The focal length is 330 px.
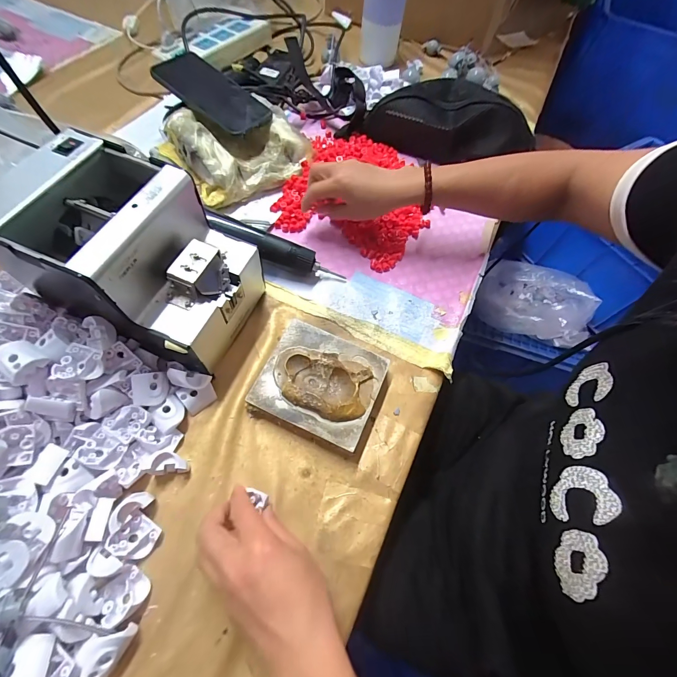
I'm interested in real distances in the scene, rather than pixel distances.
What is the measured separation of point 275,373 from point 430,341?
0.183 metres

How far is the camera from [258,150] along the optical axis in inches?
19.66

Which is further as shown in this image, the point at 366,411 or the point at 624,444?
the point at 366,411

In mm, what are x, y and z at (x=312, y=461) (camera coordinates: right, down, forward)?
(-25, 119, 322)

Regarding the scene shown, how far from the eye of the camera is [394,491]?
0.319m

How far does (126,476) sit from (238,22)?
3.102ft

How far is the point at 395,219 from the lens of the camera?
1.511ft

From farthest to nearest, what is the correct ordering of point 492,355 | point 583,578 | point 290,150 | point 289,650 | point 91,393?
point 492,355 > point 290,150 > point 91,393 > point 289,650 > point 583,578

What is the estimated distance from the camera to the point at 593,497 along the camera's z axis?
7.56 inches

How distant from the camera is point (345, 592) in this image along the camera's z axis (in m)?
0.280

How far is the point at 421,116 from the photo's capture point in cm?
51.5

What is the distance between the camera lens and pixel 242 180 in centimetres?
45.4

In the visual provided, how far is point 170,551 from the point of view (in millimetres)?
284

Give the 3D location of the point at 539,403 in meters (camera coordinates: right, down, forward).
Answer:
(0.249, 0.081, 0.413)

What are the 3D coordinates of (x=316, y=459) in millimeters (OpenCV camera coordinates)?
(-21, 118, 323)

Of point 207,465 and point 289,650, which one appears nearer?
point 289,650

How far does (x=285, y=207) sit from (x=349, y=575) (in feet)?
1.422

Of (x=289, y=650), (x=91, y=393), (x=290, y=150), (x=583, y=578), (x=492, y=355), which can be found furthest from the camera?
(x=492, y=355)

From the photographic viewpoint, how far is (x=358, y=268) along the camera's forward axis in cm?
43.4

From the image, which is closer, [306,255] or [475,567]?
[475,567]

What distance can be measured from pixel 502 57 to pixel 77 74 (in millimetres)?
947

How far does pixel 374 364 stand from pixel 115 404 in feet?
0.826

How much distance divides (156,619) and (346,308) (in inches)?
13.03
